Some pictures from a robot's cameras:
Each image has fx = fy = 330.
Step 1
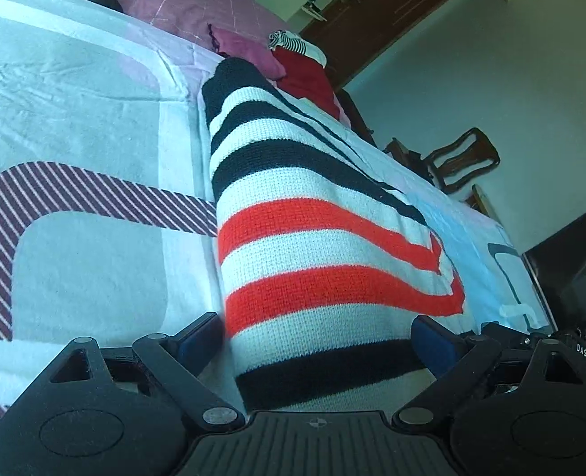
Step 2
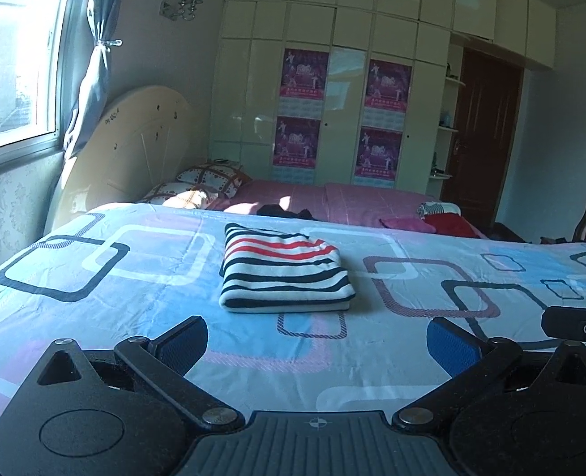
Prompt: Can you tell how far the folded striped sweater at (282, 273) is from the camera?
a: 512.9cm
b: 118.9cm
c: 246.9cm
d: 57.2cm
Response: d

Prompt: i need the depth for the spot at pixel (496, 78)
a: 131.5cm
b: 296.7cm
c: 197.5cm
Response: b

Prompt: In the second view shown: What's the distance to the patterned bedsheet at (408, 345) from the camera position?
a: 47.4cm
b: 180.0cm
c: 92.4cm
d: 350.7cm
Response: a

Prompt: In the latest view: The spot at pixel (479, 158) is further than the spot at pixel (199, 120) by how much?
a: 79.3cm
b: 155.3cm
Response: a

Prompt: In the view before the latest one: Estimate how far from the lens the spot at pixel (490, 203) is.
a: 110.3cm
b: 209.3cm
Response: b

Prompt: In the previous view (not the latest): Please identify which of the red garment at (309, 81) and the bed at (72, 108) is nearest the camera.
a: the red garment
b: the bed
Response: b

